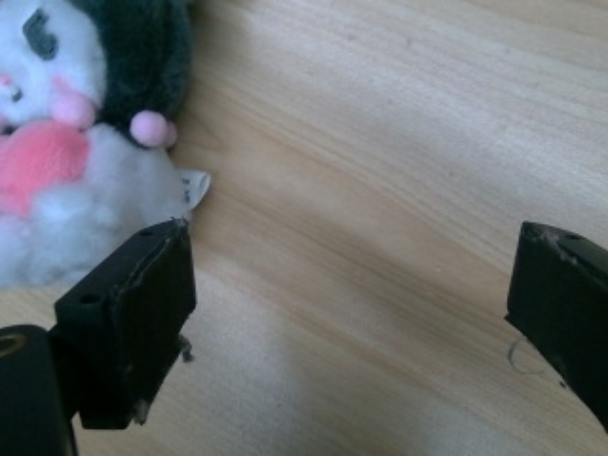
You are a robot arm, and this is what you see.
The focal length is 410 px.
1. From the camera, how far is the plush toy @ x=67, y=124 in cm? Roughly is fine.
11
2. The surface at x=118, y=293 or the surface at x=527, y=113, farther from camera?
surface at x=527, y=113
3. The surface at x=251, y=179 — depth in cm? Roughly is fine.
15
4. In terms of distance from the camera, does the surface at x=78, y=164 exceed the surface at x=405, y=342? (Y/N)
N
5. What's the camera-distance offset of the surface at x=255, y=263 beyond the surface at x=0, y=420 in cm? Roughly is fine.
10
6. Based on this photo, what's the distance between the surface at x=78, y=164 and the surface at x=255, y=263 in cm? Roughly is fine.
6
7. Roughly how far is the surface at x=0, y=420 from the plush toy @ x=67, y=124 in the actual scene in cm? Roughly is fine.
8
